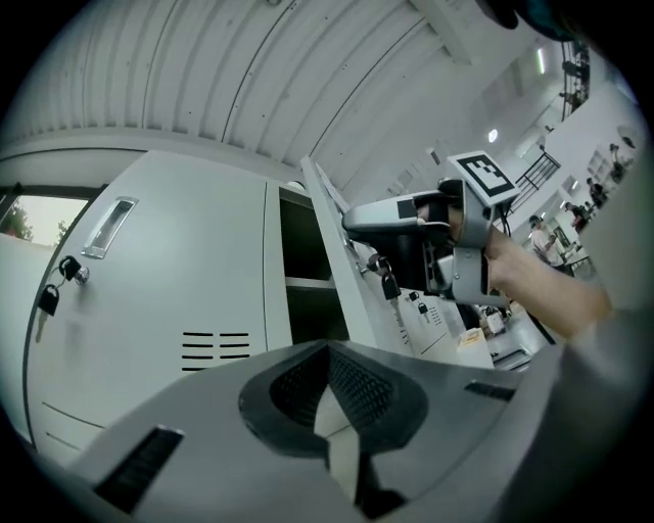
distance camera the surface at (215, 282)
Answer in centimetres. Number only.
15.6
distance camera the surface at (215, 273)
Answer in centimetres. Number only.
16.1
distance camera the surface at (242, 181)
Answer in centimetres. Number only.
28.0
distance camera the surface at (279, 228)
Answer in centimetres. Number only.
26.3
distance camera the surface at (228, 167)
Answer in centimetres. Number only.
28.2
